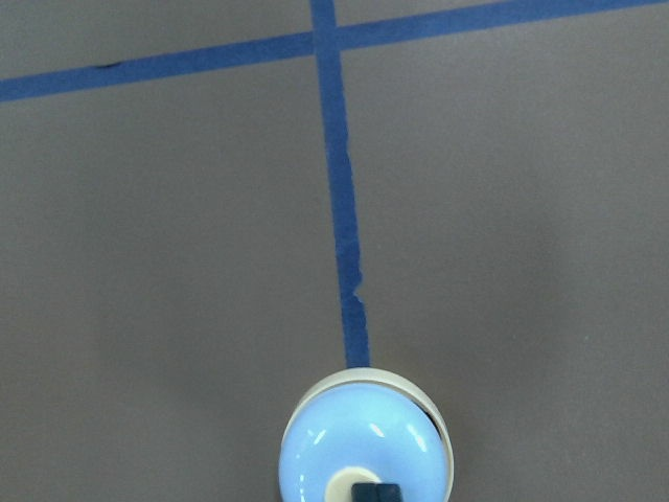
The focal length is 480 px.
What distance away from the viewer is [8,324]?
22.5 cm

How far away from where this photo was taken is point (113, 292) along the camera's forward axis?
0.720 ft

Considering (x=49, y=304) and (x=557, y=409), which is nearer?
(x=557, y=409)

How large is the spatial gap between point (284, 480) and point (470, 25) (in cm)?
19.6

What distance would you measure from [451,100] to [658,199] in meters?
0.092

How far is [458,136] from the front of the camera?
0.664 feet

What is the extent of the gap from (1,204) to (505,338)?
0.774 ft

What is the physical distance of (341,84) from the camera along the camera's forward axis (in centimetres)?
20.9

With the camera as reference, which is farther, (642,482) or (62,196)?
(62,196)

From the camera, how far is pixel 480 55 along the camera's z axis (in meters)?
0.202

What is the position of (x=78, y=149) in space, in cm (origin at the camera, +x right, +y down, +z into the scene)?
(-11.8, -4.6, 22.2)

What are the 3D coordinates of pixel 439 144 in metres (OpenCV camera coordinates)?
(0.044, -0.044, 0.203)

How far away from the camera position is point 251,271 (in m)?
0.212

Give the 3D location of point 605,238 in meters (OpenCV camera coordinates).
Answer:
(0.110, -0.004, 0.195)

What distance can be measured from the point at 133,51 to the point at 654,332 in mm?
254

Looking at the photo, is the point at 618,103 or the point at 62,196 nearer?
the point at 618,103

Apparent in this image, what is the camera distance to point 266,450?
21.1 cm

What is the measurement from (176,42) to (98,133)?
0.179 ft

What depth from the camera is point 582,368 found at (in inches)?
7.70

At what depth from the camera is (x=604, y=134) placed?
0.195 metres

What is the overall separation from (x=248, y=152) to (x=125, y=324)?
0.314 ft
